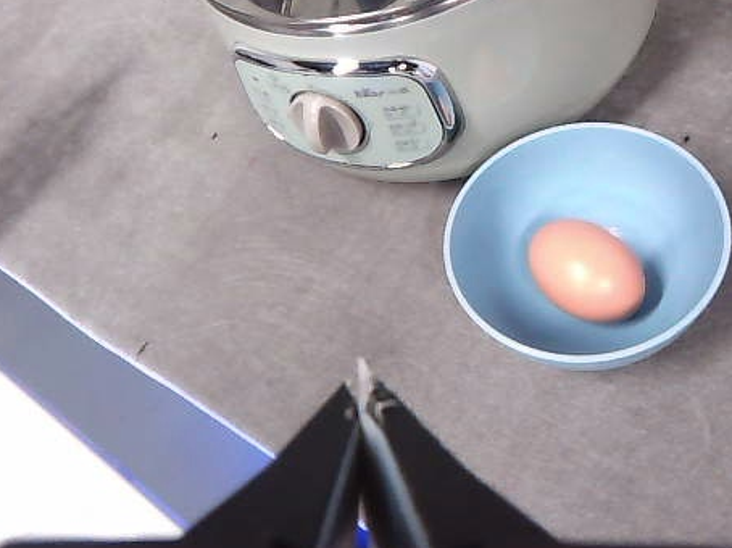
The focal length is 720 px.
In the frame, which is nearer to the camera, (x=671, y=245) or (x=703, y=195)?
(x=703, y=195)

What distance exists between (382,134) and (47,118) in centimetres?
33.9

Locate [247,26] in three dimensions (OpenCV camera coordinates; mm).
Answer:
(-55, -116, 338)

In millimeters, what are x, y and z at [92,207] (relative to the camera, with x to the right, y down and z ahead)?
(-190, -47, 506)

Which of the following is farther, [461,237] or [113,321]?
[113,321]

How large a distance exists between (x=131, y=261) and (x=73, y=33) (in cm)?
25.9

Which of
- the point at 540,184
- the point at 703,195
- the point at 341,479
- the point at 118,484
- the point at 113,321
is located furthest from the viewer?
the point at 113,321

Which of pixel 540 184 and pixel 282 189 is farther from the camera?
pixel 282 189

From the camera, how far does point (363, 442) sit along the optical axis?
0.369 ft

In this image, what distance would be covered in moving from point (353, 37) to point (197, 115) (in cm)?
23.4

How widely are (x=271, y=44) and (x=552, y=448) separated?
22.7cm

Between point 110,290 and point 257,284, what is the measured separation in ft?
0.339

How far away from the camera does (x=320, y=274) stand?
0.421 metres

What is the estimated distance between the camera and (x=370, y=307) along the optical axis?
15.81 inches

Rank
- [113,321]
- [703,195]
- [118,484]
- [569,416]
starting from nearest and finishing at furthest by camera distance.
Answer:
[703,195] < [569,416] < [118,484] < [113,321]

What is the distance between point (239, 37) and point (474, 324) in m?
0.185

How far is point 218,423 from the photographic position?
1.346ft

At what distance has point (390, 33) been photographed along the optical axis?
0.309 metres

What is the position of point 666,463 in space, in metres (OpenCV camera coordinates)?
(0.130, 0.082, 0.318)

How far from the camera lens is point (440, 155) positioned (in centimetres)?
36.7

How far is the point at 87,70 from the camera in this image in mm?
582

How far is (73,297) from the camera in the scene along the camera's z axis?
47.2cm

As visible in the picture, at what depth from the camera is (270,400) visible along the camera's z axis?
0.393m
